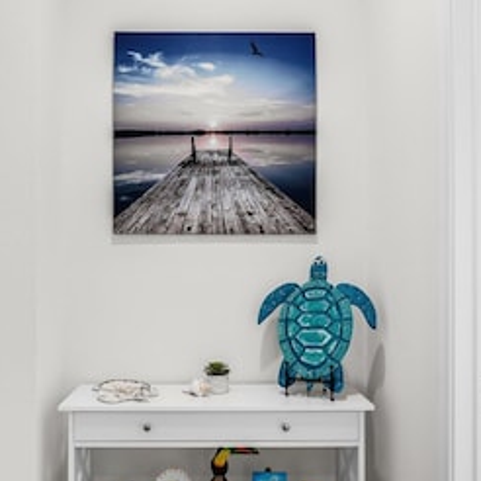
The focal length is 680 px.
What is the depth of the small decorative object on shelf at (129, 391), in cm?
225.2
